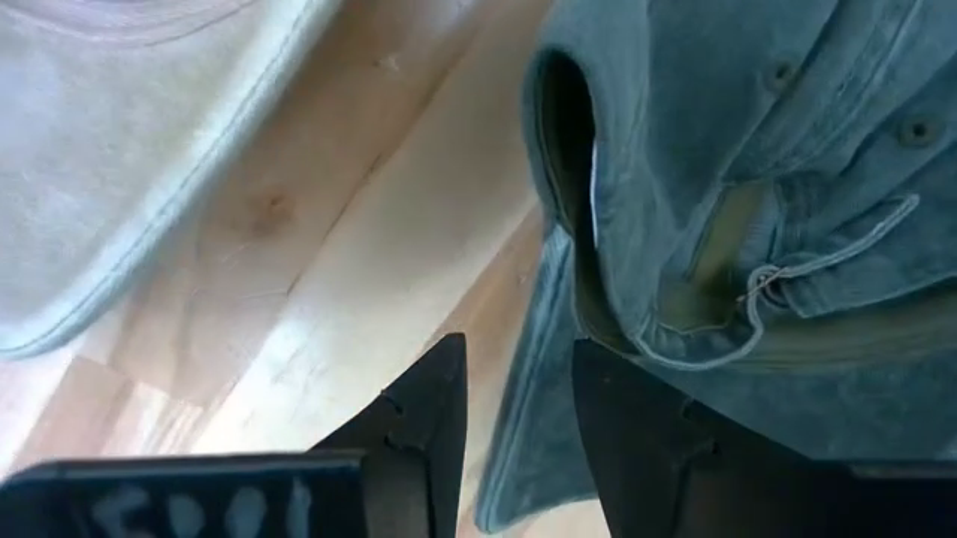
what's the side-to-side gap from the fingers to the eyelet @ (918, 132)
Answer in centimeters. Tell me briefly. 11.4 cm to the right or so.
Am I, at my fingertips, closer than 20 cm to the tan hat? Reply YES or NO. YES
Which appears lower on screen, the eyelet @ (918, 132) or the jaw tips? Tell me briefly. In the photo, the jaw tips appear lower than the eyelet @ (918, 132).
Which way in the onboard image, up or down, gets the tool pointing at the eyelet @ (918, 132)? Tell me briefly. Go up.
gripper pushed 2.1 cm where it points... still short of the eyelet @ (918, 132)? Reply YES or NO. YES
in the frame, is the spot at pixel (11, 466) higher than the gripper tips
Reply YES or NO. NO.
